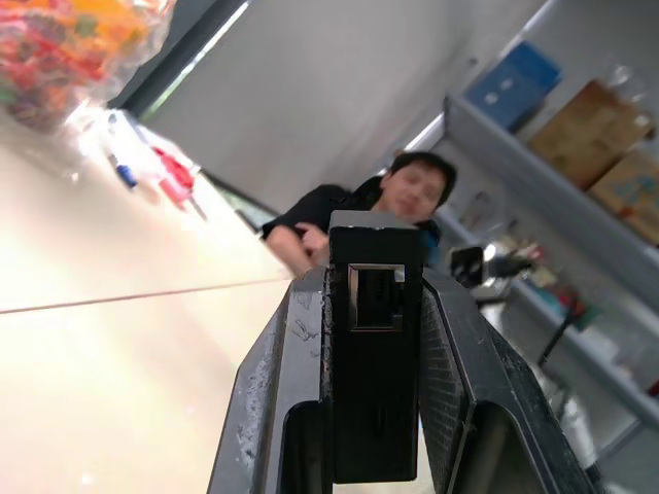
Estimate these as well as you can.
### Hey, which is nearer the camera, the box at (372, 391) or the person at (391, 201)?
the box

